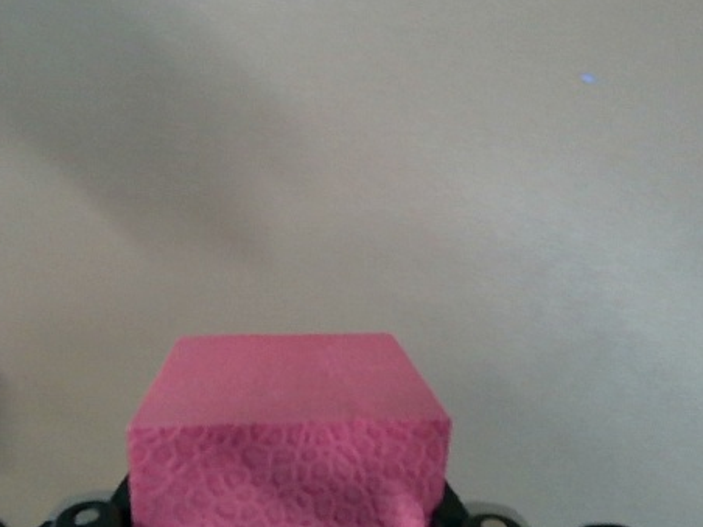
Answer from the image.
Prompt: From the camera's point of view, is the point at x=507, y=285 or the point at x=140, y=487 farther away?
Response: I'd go with the point at x=507, y=285.

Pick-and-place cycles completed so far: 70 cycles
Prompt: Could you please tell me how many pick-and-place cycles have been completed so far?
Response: 70 cycles.

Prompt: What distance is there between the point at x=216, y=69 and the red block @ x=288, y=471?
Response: ~23.3 centimetres

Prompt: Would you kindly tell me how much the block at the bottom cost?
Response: Sorry, I can't tell its price from a photo.

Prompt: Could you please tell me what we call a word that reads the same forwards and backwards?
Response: It's called a palindrome.

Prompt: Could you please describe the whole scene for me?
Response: A pink block with a bumpy, textured front face is at the bottom of the view, with black parts on either side of it. Behind it is a plain, pale greyish surface with some soft shadows.

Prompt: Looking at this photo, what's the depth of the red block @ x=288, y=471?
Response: That's 11.1 centimetres.

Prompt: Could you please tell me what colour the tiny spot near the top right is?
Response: The tiny spot is blue.

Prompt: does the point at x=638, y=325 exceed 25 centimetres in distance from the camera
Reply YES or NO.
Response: YES

